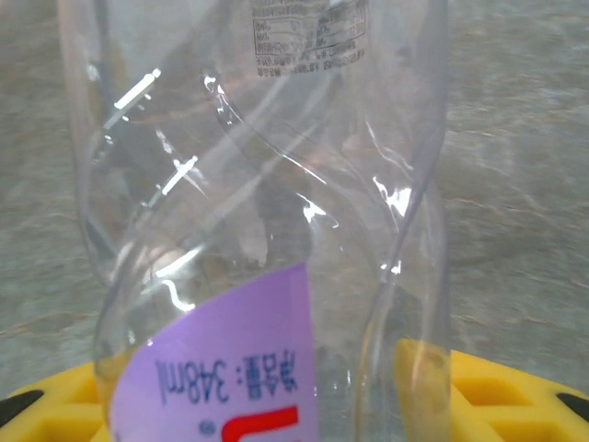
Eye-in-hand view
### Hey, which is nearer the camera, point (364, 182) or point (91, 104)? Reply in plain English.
Of point (364, 182) and point (91, 104), the camera is closer to point (364, 182).

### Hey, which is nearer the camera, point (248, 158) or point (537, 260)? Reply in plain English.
Of point (248, 158) and point (537, 260), the camera is closer to point (537, 260).

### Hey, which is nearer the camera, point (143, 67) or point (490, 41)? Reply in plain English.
Of point (143, 67) and point (490, 41), the camera is closer to point (490, 41).

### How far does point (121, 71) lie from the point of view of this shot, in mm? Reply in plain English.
From the viewpoint of this photo, point (121, 71) is 361 mm away.

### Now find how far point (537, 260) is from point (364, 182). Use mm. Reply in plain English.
Straight-line distance, point (364, 182) to point (537, 260): 109 mm.

